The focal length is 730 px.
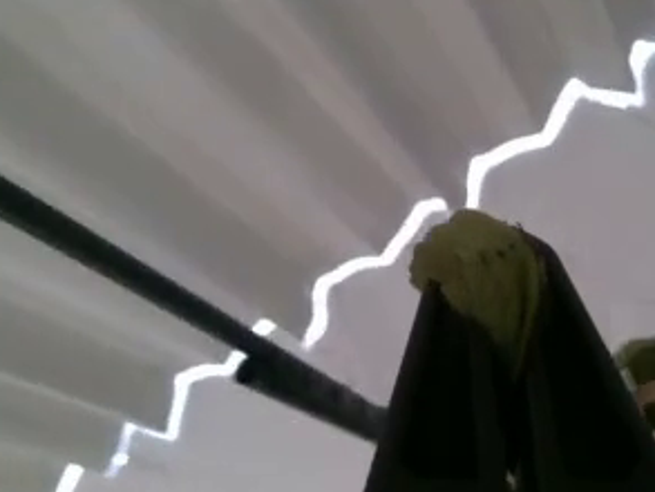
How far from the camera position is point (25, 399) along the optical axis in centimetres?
144.6

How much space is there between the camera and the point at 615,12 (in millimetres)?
1259

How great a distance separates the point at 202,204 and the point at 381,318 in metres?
0.43

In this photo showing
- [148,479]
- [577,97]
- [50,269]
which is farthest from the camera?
[148,479]

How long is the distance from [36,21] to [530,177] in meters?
0.92

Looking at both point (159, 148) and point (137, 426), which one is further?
point (137, 426)

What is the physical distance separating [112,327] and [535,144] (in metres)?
0.91

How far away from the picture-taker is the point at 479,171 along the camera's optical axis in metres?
1.48

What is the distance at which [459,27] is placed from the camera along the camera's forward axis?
1213 mm

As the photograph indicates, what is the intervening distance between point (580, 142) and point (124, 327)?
0.97 metres

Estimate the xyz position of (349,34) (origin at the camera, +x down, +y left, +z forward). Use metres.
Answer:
(-0.336, -0.042, 1.162)

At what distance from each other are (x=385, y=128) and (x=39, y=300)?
674 mm

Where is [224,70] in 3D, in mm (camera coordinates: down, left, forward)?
(-267, 150, 1140)

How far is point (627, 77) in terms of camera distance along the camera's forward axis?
135.6 centimetres

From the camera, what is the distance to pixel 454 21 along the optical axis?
1200 millimetres

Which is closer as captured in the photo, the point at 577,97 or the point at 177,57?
the point at 177,57

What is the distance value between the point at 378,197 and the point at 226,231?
30.4cm

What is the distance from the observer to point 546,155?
144.1 centimetres

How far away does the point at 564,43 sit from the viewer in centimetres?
131.6

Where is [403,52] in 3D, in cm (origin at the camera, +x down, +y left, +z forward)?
(-32.8, -13.5, 122.7)

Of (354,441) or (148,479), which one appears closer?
(354,441)

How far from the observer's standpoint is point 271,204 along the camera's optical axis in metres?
1.37

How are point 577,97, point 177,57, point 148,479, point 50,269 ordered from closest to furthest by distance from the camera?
point 177,57 → point 50,269 → point 577,97 → point 148,479
